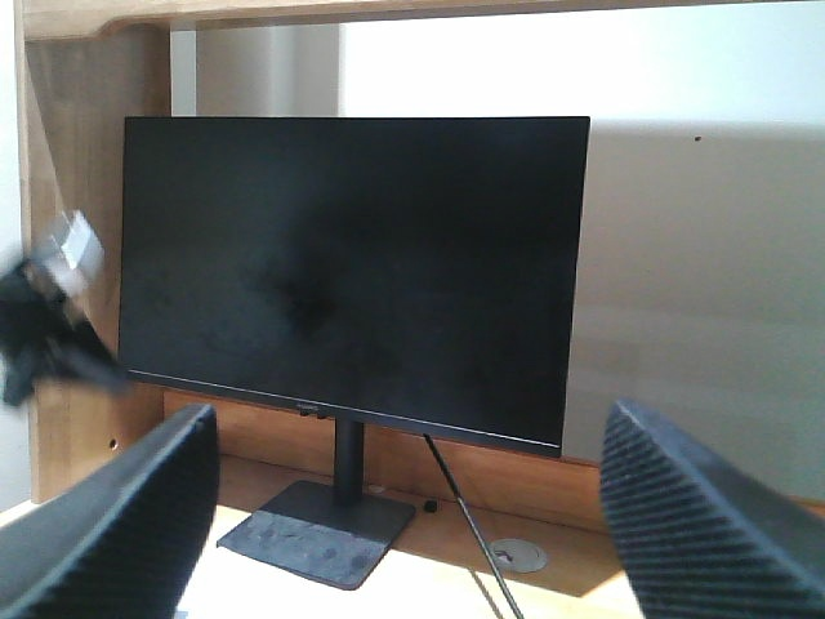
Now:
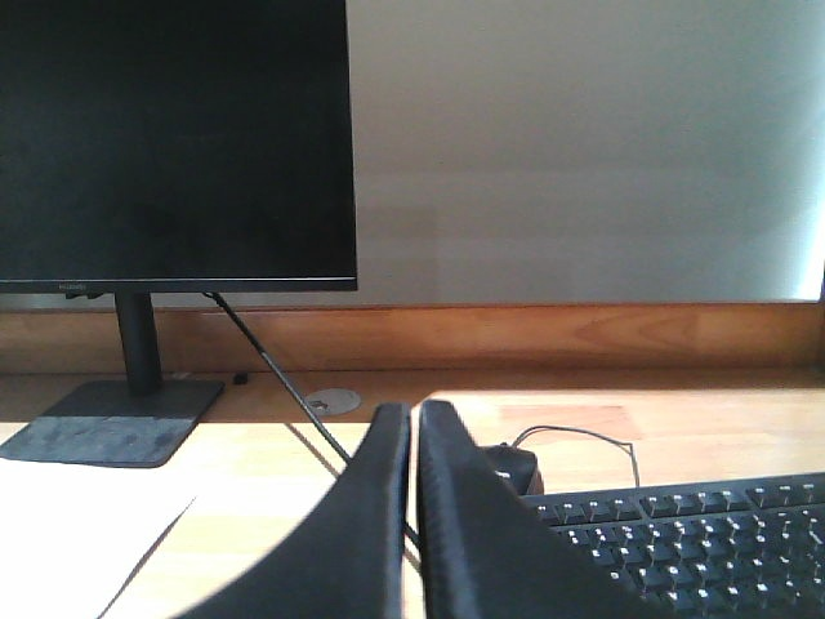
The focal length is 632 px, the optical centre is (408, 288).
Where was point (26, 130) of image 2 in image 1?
[295, 273]
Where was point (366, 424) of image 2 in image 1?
[551, 593]
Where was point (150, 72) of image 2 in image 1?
[400, 236]
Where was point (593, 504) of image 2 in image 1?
out of view
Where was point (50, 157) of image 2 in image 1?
[310, 297]
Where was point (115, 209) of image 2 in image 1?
[353, 347]
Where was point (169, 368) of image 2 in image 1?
[369, 480]
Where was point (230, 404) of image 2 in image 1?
[419, 533]
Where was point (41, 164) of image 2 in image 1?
[302, 301]
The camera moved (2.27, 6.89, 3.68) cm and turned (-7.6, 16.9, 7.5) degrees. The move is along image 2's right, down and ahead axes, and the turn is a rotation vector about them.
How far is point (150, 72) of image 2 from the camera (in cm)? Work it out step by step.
In image 1: (400, 236)
Lens distortion: small
With the camera's turn undone = (400, 236) rotated by (7.6, -16.9, -7.5) degrees = (192, 159)
Disparity in y = 159 - 72 = 87 px
Pixels from centre = 159 - 288 = -129 px
Depth = (focal length · move down - pixels from centre · move ahead) / disparity = (632 · 6.89 - (-129) · 3.68) / 87 = (4354.48 - (-474.72)) / 87 = 4829.2 / 87 = 55.5 cm
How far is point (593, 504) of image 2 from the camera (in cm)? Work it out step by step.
In image 1: out of view, so can't triangulate
Depth by eye ≈ 48.9 cm
